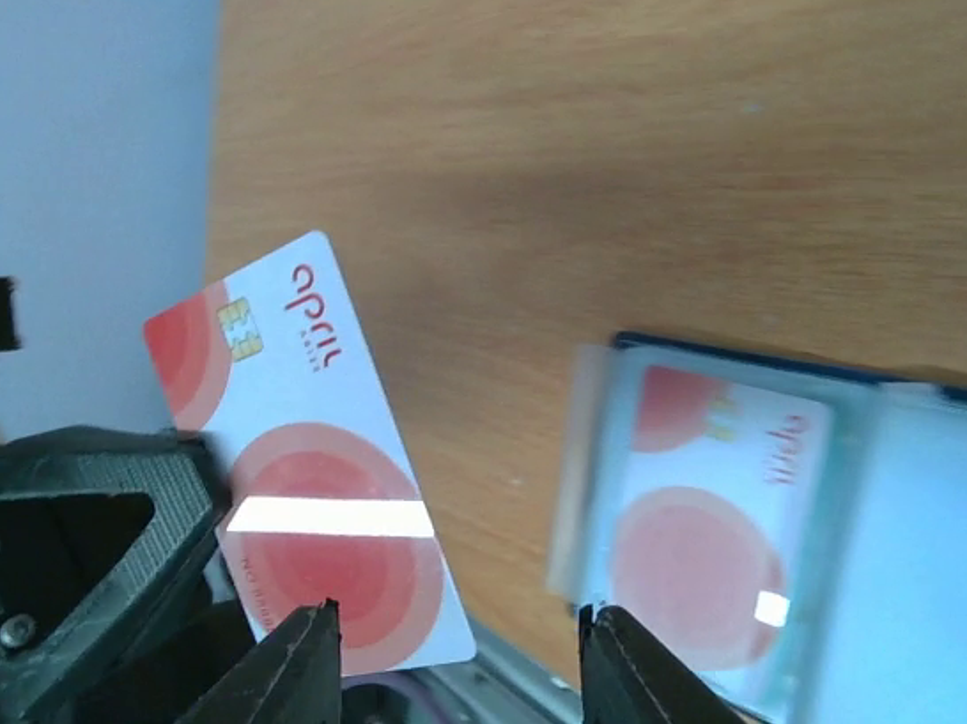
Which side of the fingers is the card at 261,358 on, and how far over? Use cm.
left 3.9
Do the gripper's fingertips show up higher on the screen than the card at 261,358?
no
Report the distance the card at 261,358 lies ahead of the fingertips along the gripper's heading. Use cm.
5.6
